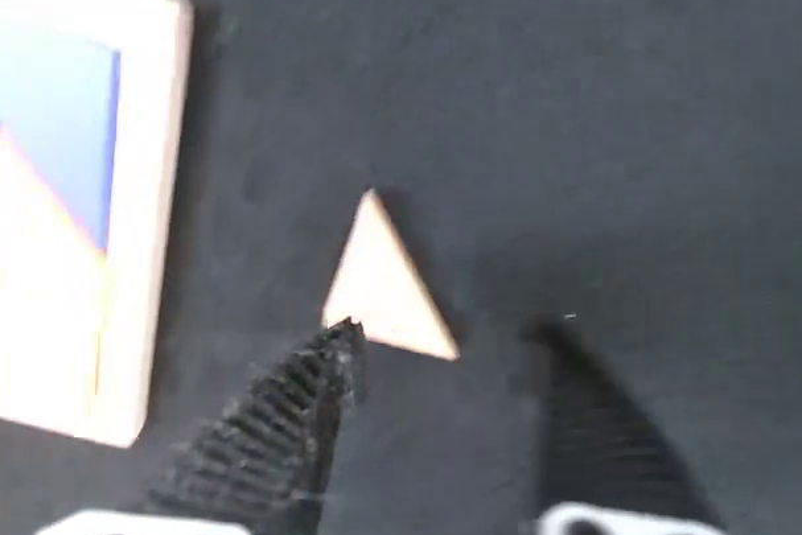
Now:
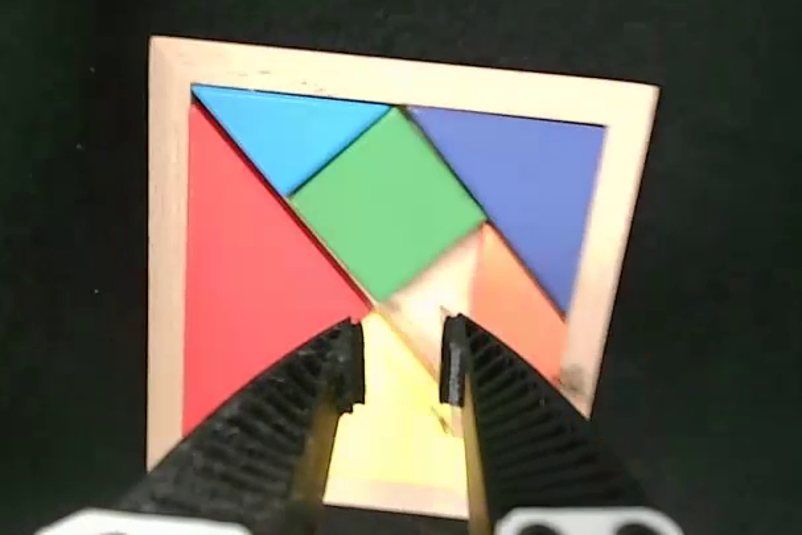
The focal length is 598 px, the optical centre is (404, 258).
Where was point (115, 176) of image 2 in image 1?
out of view
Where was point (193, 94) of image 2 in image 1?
out of view
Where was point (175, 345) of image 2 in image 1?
out of view
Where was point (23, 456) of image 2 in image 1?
out of view
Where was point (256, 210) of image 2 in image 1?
out of view
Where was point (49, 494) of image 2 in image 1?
out of view
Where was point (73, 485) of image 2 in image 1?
out of view
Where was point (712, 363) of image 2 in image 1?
hidden
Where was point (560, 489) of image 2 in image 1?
on the gripper
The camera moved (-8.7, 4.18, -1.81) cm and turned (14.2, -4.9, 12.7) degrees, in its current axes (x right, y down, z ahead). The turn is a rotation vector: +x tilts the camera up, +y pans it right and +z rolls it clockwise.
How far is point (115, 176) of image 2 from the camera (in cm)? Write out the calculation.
In image 1: out of view, so can't triangulate
Depth by eye ≈ 16.0 cm
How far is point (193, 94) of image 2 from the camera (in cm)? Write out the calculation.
In image 1: out of view, so can't triangulate
Depth by eye ≈ 15.3 cm
